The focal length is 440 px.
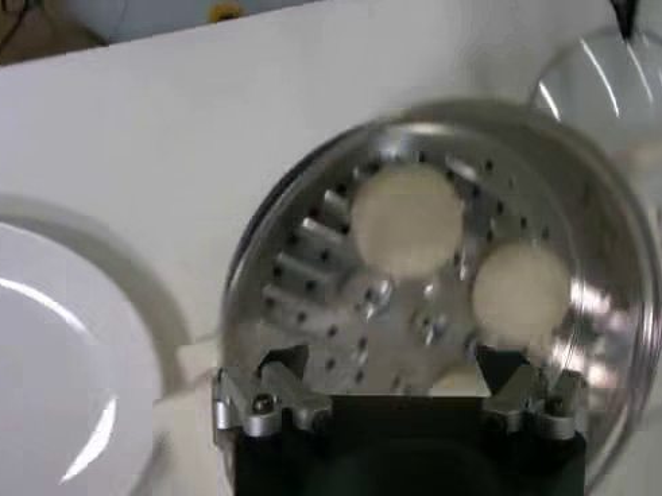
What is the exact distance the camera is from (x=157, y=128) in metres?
0.411

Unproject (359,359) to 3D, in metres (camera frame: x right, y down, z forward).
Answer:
(0.021, 0.081, 0.322)

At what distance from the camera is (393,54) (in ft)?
1.448

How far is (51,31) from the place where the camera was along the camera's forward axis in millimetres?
986

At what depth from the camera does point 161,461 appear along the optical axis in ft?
1.476

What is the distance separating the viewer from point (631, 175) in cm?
51.3

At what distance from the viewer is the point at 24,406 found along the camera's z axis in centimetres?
41.7

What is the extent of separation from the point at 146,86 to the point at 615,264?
0.416 meters

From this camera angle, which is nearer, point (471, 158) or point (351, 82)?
point (471, 158)

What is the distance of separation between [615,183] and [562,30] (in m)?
0.301

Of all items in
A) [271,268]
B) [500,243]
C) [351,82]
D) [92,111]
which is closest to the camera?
[271,268]

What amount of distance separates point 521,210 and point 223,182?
0.269 m

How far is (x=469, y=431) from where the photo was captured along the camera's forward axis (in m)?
0.142

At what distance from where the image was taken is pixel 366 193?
291 millimetres

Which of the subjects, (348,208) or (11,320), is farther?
(11,320)

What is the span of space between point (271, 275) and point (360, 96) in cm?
23.1

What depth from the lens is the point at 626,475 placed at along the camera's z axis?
0.495m

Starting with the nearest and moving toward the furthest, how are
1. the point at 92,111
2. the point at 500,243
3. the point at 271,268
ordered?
the point at 271,268 < the point at 500,243 < the point at 92,111

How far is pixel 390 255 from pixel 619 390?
0.198 meters

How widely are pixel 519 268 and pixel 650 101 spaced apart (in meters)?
0.385

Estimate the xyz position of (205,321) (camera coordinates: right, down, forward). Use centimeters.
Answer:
(-12.0, 7.1, 44.1)

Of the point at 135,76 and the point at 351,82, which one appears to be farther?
the point at 351,82

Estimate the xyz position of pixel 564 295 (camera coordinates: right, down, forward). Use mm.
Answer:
(166, 34, 298)
